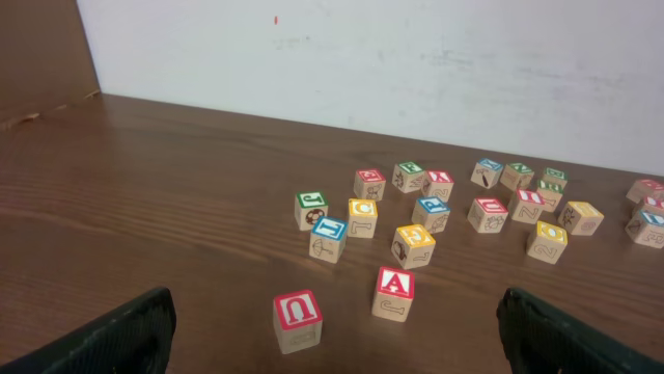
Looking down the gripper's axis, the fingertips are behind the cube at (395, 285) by 14.5 centimeters.
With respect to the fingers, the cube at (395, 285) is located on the right.
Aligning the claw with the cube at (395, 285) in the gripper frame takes 5.2 centimeters to the right and 12.3 centimeters down.
